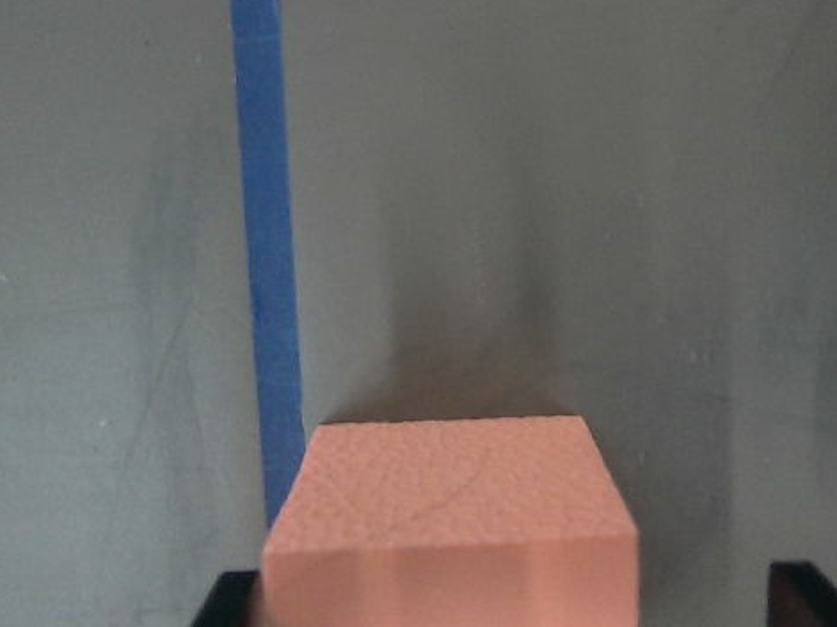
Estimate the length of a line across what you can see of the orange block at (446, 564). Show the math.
Physical span ≈ 5.7 cm
Opposite edges: (263, 564), (637, 564)
Span in the image = 637 - 263 = 374 px
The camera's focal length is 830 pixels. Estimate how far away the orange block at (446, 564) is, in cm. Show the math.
Distance from the camera = focal length * physical span / span in the image = 830 * 5.7 / 374 = 12.6 cm
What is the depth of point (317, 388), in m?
0.182
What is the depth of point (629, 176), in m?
0.173
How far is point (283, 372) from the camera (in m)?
0.181
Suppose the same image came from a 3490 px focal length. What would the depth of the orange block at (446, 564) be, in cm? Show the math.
Distance from the camera = focal length * physical span / span in the image = 3490 * 5.7 / 374 = 53.2 cm
